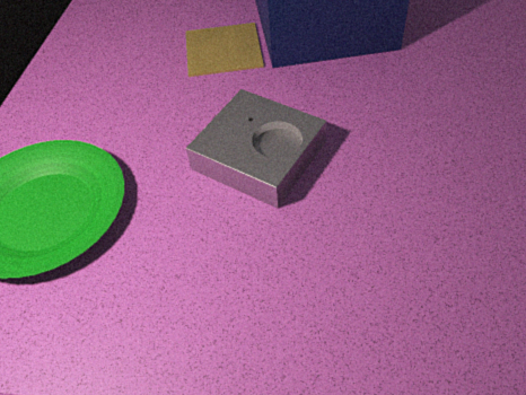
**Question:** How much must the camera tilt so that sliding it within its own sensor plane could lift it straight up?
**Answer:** Around 52 degrees.

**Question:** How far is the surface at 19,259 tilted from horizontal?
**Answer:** Around 23 degrees.

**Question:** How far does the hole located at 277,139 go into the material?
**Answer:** Around 0.01 metres.

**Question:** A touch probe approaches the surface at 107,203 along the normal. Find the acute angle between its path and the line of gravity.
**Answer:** Around 21 degrees.

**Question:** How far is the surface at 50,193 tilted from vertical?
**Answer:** Around 90 degrees.

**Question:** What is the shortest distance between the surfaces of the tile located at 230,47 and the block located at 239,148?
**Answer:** Around 0.08 metres.

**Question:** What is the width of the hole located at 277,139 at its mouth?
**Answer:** Around 0.05 metres.

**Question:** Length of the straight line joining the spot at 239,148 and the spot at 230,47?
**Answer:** Around 0.21 metres.

